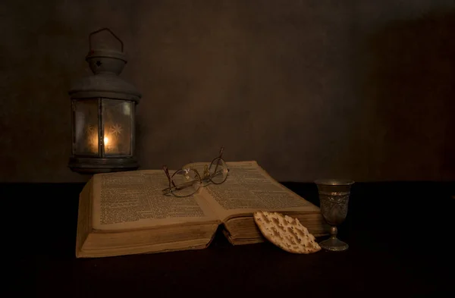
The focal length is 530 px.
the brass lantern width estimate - 13.5 cm
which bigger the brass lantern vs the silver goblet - The brass lantern
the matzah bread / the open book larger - The open book
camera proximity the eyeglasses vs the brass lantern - The eyeglasses
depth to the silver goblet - 81.0 cm
